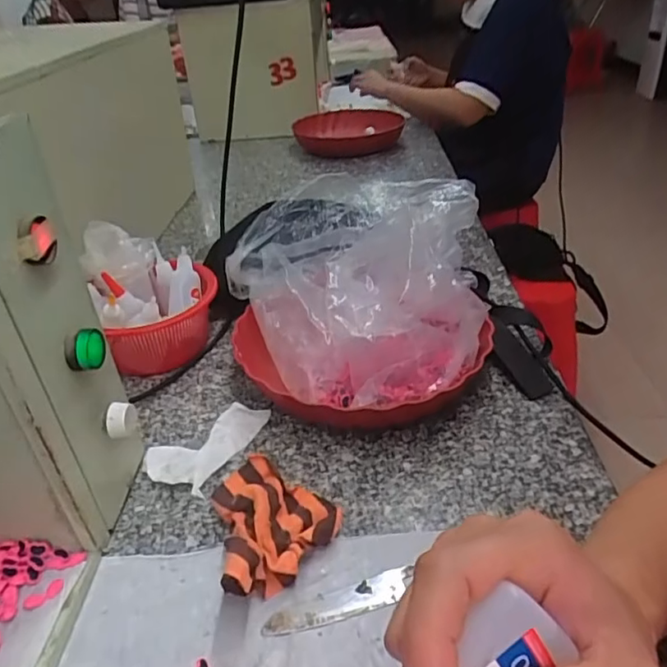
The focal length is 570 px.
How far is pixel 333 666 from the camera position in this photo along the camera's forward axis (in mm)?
338

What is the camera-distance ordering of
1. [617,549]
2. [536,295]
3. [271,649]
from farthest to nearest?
[536,295] → [271,649] → [617,549]

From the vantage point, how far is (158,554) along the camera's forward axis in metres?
0.409

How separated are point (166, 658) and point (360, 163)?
3.246 feet

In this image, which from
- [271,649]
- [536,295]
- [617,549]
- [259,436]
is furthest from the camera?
[536,295]

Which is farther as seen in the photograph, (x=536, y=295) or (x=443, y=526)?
(x=536, y=295)

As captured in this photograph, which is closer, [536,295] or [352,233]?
[352,233]

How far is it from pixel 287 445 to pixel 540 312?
0.850 m

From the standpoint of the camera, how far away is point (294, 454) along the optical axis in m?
0.485

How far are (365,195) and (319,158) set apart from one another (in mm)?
513

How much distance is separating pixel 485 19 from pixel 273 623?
54.65 inches

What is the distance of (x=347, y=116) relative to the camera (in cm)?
128.8

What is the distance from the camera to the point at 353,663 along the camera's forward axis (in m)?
0.338

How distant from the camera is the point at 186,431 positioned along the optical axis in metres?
0.518

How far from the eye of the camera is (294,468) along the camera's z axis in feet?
1.546

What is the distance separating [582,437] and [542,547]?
1.086ft

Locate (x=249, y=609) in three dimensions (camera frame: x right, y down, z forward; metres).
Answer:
(-0.054, 0.178, 0.367)

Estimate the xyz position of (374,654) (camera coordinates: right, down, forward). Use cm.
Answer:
(2.5, 19.3, 34.1)

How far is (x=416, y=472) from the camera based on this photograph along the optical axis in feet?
1.509

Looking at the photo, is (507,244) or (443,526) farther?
(507,244)

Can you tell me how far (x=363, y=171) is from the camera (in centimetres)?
113.2

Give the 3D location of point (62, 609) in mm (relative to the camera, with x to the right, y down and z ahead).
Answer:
(-174, 176, 364)

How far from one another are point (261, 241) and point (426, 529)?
1.190ft
